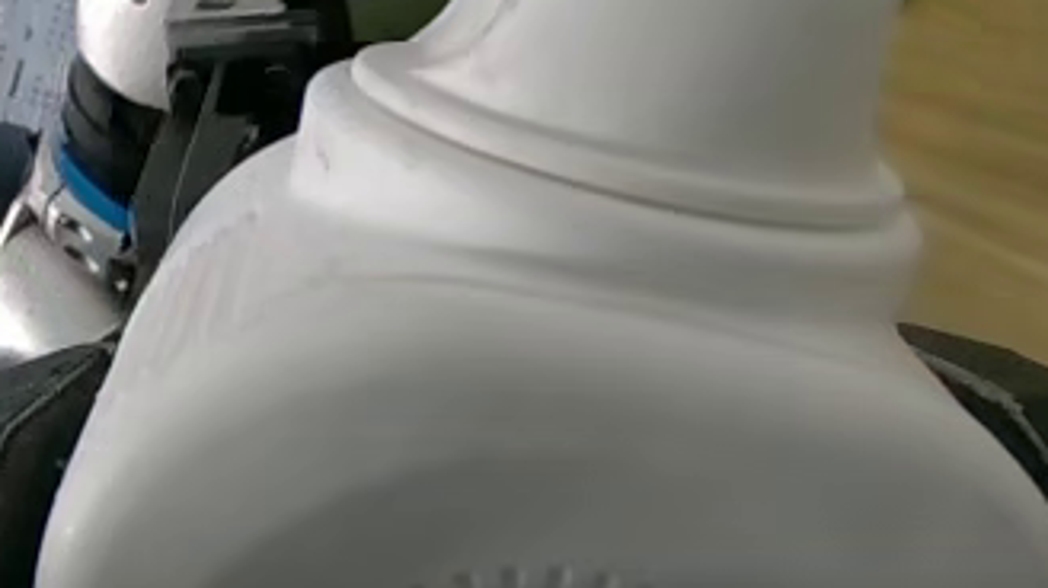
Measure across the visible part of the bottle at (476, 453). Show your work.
True size ~ 4.9 cm
Edge pixels: (78, 453), (1001, 453)
Size in pixels = 1001 - 78 = 923 px
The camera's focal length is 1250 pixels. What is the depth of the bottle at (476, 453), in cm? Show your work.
Distance from the camera = focal length * true size / size in pixels = 1250 * 4.9 / 923 = 6.6 cm
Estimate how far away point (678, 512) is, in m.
0.063
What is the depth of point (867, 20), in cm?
6.5
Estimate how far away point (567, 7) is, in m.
0.066
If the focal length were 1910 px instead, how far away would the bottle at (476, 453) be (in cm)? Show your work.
Distance from the camera = focal length * true size / size in pixels = 1910 * 4.9 / 923 = 10.1 cm
